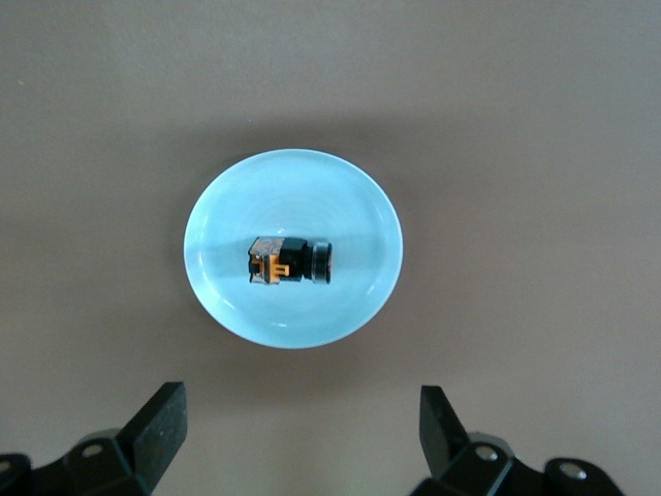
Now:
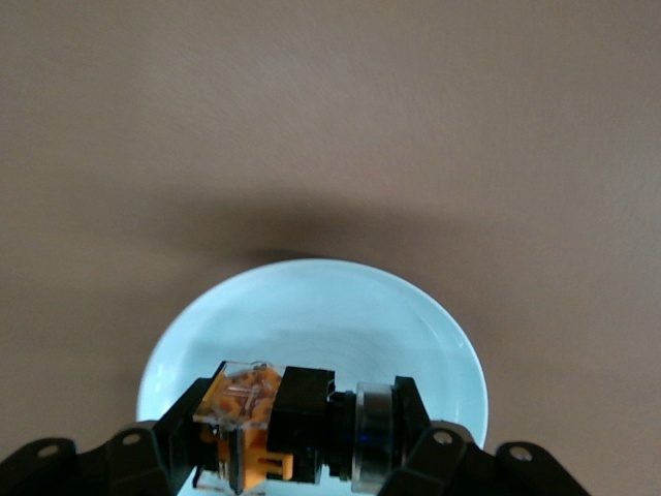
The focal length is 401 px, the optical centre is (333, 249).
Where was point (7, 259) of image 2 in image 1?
[85, 201]
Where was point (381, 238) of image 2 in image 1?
[306, 124]
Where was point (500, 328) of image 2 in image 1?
[401, 162]
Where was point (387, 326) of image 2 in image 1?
[326, 179]
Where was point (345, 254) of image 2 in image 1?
[286, 141]
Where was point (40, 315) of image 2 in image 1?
[116, 230]
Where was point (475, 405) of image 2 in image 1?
[394, 215]
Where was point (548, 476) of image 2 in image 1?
on the gripper
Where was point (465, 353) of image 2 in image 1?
[378, 183]
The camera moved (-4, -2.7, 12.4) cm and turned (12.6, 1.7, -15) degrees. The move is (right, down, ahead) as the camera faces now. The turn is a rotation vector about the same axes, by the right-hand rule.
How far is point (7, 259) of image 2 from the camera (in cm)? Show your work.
In image 1: (85, 201)
Lens distortion: small
Corrected for the turn = (85, 201) rotated by (-12.6, -1.7, 15) degrees = (83, 224)
Shift in x = 83 − 7 = 76 px
Pixels from centre = 83 − 333 = -250 px
Depth = (focal length × move right − pixels from centre × move ahead) / shift = (401 × (-4) − (-250) × 12.4) / 76 = (-1604 − (-3100)) / 76 = 1496 / 76 = 19.7 cm
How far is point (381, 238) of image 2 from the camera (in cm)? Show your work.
In image 1: (306, 124)
Lens distortion: small
Corrected for the turn = (306, 124) rotated by (-12.6, -1.7, 15) degrees = (316, 211)
Shift in x = 316 − 381 = -65 px
Pixels from centre = 316 − 333 = -17 px
Depth = (focal length × move right − pixels from centre × move ahead) / shift = (401 × (-4) − (-17) × 12.4) / (-65) = (-1604 − (-210.8)) / (-65) = -1393.2 / (-65) = 21.4 cm
